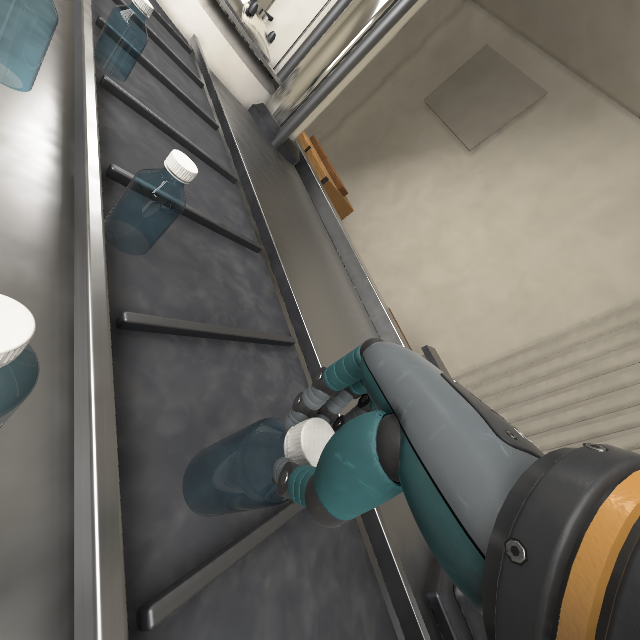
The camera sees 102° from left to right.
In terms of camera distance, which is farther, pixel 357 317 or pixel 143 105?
pixel 357 317

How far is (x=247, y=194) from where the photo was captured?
0.754m

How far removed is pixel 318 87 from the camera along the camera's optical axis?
132.5 cm

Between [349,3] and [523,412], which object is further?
[523,412]

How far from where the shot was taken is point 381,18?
1232mm

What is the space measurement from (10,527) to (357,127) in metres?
4.605

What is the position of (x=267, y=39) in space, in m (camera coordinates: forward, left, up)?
(1.416, 0.287, 1.533)

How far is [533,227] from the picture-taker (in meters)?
2.440

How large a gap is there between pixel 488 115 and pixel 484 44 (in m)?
0.968

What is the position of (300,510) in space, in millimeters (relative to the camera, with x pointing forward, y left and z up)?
(347, 26, -255)

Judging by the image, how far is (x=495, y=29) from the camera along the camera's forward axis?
9.497ft

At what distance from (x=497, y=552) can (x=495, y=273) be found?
10.009 feet

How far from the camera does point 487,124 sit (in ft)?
8.996

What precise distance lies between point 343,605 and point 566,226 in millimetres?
3172

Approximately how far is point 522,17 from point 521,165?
4.997 feet

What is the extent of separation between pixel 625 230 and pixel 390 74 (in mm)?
3344

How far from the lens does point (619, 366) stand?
6.625 ft

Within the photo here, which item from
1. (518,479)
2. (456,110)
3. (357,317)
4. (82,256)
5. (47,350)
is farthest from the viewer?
(456,110)

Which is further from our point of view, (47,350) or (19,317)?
(47,350)

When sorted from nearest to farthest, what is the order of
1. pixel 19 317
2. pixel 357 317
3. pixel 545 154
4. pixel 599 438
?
1. pixel 19 317
2. pixel 357 317
3. pixel 599 438
4. pixel 545 154

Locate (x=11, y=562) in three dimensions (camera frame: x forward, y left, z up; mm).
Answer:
(176, 210, -165)

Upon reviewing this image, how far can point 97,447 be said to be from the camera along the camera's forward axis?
198 mm

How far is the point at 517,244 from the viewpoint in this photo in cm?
248.6
